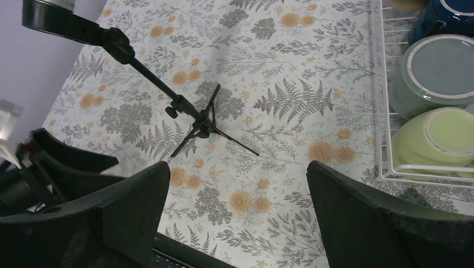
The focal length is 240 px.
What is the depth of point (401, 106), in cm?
35.2
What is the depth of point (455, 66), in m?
0.30
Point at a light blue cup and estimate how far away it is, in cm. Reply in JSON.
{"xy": [431, 85], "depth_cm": 30.0}
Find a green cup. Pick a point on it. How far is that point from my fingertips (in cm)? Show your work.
Where the fingertips would meet: at (238, 166), depth ≈ 14.9 cm
Green cup: at (433, 139), depth ≈ 26.4 cm
Forward = object depth − fingertip depth = 26.4 − 14.9 = 11.5 cm
Right of the fingertips ≈ 21.5 cm
Down from the fingertips ≈ -1.5 cm
Distance = √(forward² + right² + down²) = √(11.5² + 21.5² + (-1.5)²) = 24.4 cm
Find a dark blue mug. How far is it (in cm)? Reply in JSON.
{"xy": [446, 17], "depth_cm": 32.6}
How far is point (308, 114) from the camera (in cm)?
46.8
